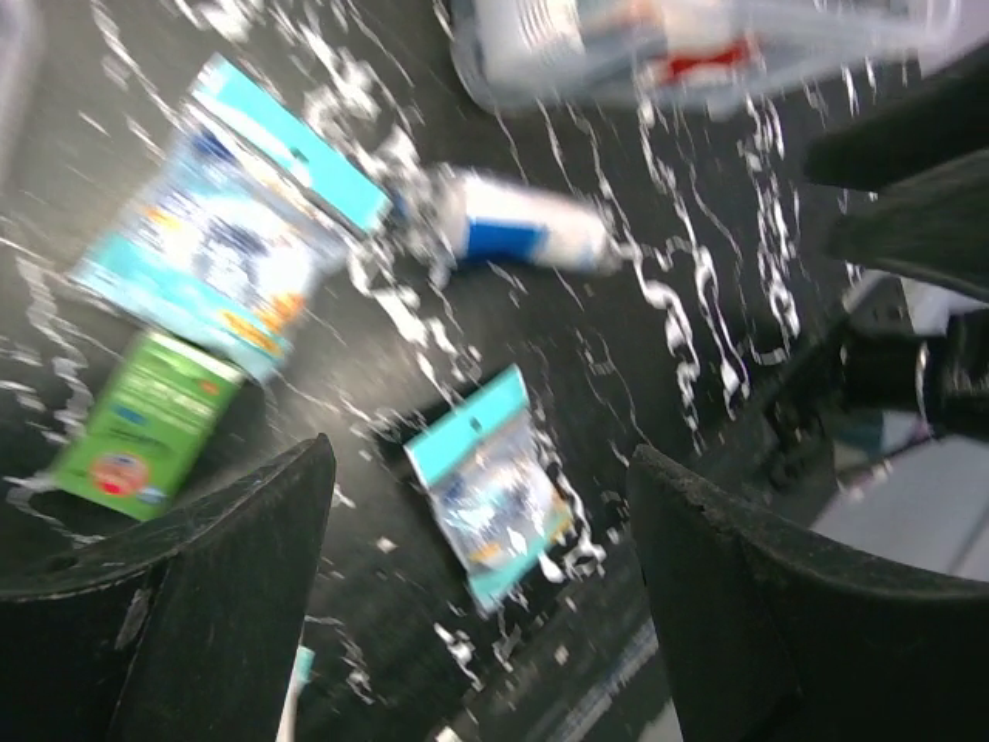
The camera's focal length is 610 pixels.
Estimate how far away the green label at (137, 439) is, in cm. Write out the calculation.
Physical size ≈ 5.8 cm
Edges: (100, 503), (192, 349)
Size in the image = √((192 − 100)² + (503 − 349)²) = 179 px
Distance from the camera = focal length × physical size / size in the image = 610 × 5.8 / 179 = 19.8 cm
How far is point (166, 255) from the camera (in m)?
0.211
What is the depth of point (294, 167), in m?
0.237
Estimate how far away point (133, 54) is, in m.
0.213
